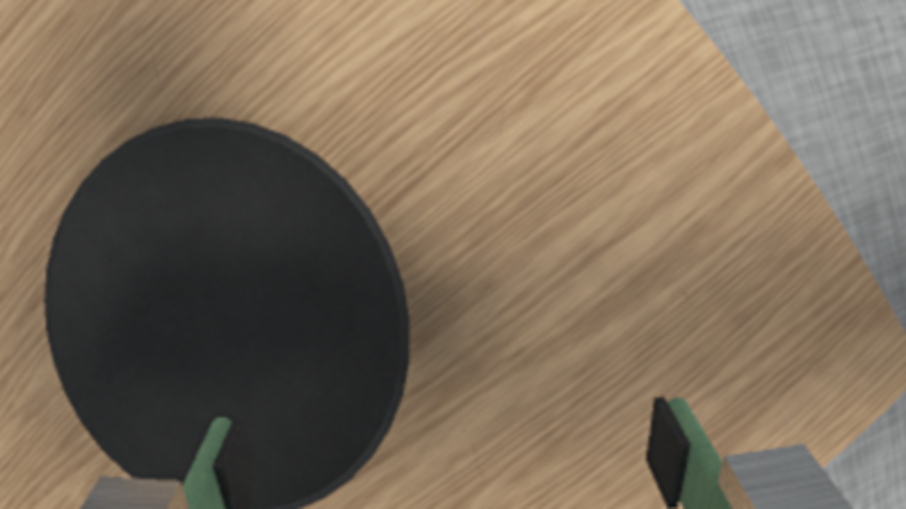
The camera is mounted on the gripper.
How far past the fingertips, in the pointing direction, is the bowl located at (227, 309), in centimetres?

10.9 cm

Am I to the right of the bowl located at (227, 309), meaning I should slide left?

Yes

